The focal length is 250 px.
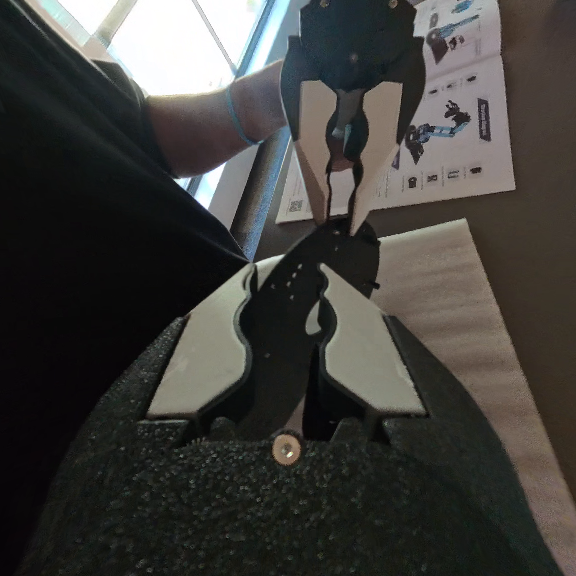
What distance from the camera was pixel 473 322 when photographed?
0.22 m

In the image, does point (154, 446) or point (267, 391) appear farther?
point (267, 391)

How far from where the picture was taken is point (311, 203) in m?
0.17

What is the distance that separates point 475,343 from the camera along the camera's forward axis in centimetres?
21.5

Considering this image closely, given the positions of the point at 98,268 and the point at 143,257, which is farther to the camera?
the point at 143,257

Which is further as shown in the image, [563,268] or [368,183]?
[563,268]

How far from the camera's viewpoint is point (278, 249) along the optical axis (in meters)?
0.37

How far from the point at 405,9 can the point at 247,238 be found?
1.96 m

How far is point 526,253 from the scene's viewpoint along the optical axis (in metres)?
0.23

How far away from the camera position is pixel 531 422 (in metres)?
0.18

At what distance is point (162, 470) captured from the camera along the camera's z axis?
4.8 cm

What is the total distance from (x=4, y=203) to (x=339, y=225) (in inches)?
7.55

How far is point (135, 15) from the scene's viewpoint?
1720 mm

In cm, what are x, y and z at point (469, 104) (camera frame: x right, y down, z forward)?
(22.6, -22.7, 30.9)

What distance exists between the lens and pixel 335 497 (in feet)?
0.14

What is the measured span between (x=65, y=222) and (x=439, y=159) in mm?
374

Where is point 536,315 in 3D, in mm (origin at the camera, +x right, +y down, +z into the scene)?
(207, 23, 206)

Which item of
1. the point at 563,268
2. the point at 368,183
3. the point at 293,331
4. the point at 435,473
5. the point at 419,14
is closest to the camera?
the point at 435,473

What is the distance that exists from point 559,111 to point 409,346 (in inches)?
14.30

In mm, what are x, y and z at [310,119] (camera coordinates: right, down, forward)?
(15, -110, 163)

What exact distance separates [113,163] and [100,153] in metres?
0.01

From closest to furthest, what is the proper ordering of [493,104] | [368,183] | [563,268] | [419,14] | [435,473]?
[435,473] → [368,183] → [563,268] → [493,104] → [419,14]

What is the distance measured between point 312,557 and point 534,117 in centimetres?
41.5
